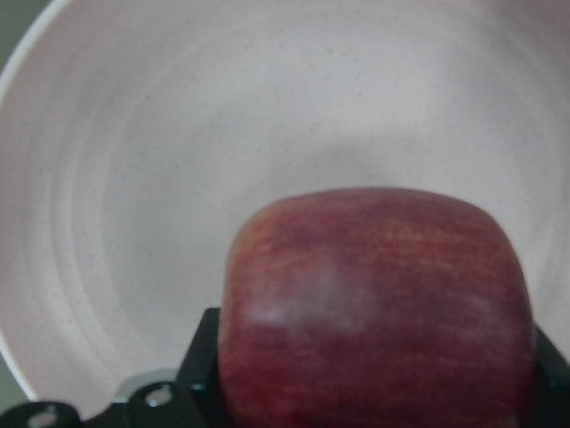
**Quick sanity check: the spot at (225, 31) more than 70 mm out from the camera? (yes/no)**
Yes

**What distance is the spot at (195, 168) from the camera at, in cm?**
Approximately 17.2 cm

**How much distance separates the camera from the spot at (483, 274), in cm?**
Approximately 11.2 cm

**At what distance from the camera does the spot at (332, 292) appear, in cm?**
Approximately 11.1 cm

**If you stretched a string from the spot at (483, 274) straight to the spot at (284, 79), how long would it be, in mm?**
Approximately 79 mm

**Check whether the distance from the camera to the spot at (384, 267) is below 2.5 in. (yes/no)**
No

